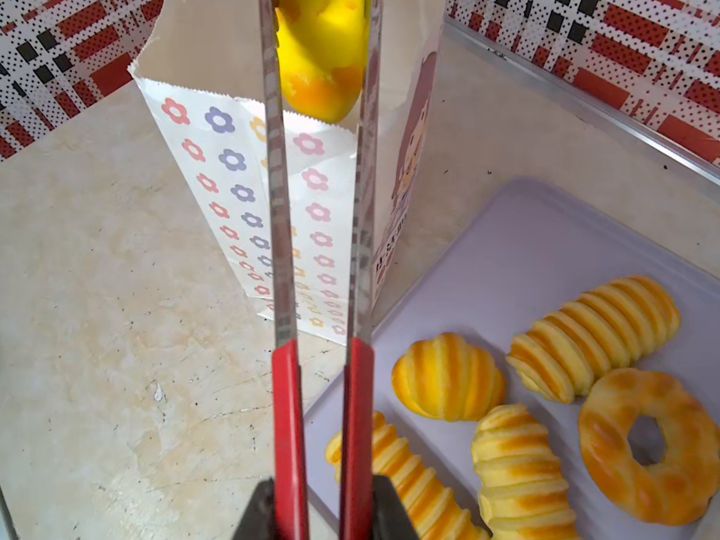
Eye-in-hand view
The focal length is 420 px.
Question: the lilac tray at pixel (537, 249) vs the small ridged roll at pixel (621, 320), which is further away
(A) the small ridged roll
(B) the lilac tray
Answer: B

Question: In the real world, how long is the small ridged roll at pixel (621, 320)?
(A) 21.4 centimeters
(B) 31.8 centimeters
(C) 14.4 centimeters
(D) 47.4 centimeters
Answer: C

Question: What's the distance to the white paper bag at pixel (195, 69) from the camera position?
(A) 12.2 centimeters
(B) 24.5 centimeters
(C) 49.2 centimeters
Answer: B

